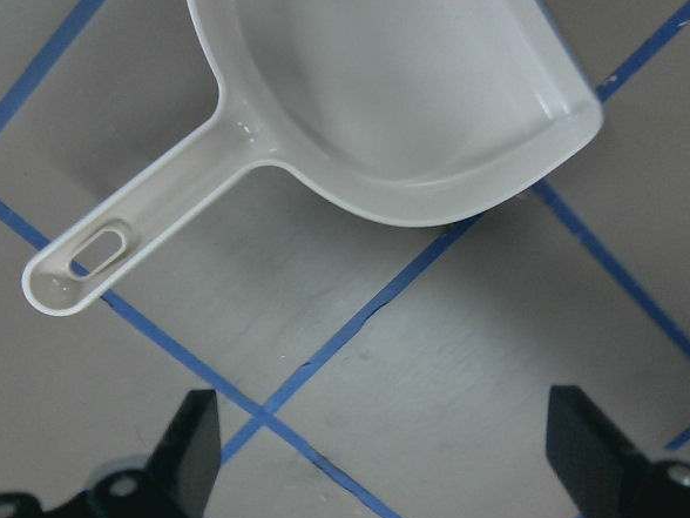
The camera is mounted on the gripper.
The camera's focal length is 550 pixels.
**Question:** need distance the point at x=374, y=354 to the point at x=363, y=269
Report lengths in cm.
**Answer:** About 6.0 cm

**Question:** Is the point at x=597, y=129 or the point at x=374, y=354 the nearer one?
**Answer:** The point at x=597, y=129

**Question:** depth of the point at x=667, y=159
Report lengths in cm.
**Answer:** About 33.9 cm

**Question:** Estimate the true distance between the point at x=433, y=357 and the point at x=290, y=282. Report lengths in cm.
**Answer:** About 11.0 cm

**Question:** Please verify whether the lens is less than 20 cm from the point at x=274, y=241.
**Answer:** No

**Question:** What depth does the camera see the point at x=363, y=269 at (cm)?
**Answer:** About 35.0 cm

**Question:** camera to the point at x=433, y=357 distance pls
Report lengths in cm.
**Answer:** About 37.1 cm

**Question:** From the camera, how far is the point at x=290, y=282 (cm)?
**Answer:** About 35.0 cm

